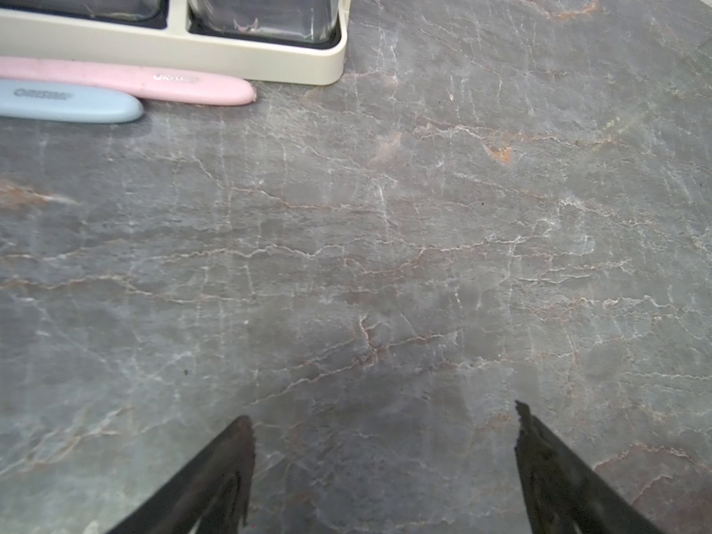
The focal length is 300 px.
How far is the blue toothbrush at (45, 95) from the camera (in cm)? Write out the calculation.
True span ≈ 1.5 cm
Edges: (43, 119), (47, 82)
Apparent span = √((47 − 43)² + (119 − 82)²) = 37 px
Distance from the camera = focal length × true span / apparent span = 300 × 1.5 / 37 = 12.2 cm
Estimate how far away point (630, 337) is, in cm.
18.7
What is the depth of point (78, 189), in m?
0.126
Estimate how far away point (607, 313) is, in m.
0.186
